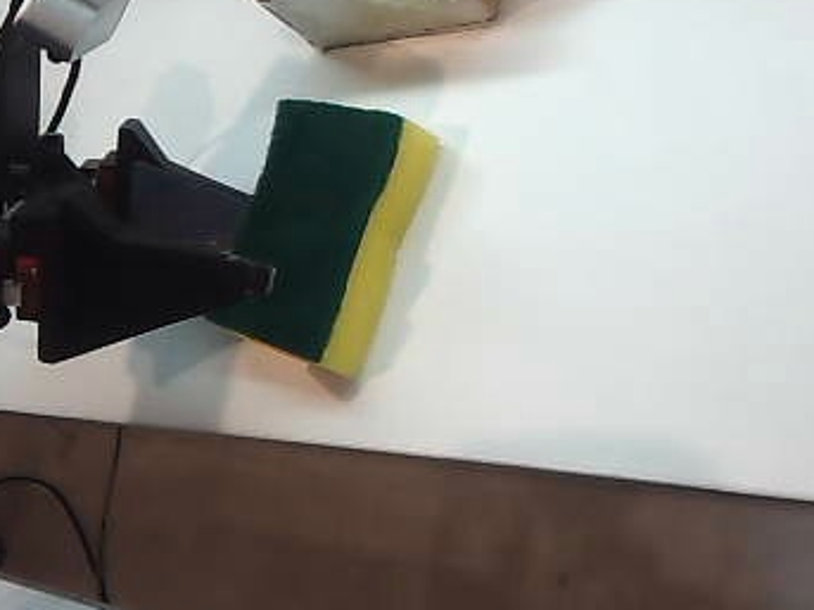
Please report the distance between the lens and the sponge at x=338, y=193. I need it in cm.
43.0cm
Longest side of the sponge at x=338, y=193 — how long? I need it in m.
0.101m
